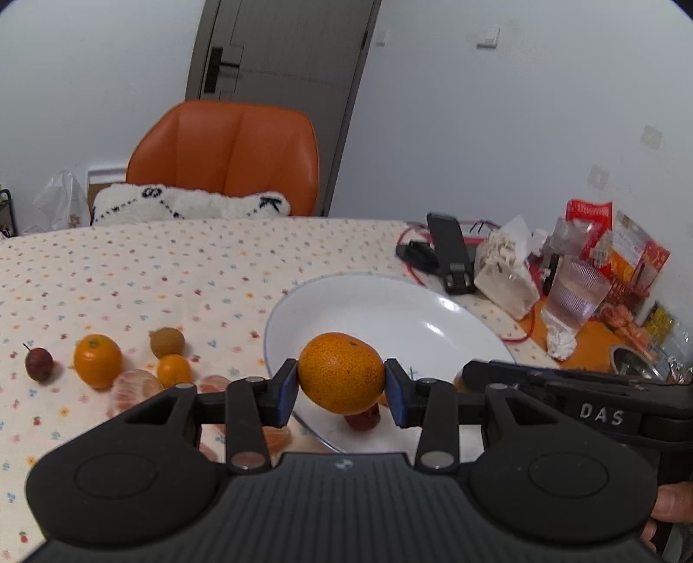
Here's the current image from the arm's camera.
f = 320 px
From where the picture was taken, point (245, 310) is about 28.9 centimetres away.
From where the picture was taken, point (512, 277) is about 37.6 centimetres away.
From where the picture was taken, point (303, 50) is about 128.5 centimetres away.
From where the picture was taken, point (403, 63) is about 119.1 centimetres away.
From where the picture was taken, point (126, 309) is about 24.6 centimetres away.
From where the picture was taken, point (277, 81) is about 134.0 centimetres away.
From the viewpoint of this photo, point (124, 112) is 108.3 centimetres away.
